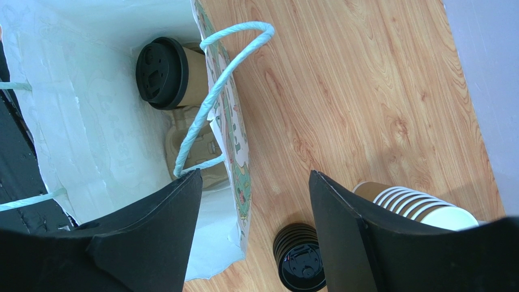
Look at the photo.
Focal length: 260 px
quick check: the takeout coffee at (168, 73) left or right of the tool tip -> left
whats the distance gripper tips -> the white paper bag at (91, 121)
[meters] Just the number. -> 0.172
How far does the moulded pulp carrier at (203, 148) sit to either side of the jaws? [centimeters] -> left by 8.6
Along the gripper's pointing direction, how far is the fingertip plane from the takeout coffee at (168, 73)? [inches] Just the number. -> 6.9
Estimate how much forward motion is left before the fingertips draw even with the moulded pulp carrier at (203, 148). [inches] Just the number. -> 7.4
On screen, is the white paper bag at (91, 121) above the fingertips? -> yes
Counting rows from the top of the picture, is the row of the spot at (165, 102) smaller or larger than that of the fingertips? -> smaller
